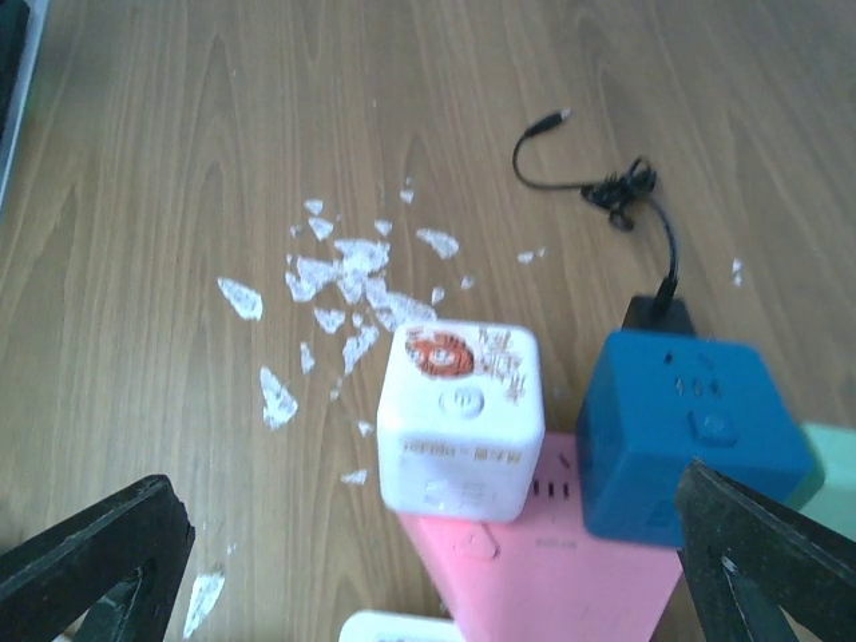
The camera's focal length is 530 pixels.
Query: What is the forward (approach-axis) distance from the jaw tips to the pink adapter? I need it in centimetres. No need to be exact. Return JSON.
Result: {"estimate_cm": 6}
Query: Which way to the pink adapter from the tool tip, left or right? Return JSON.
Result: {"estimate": "right"}
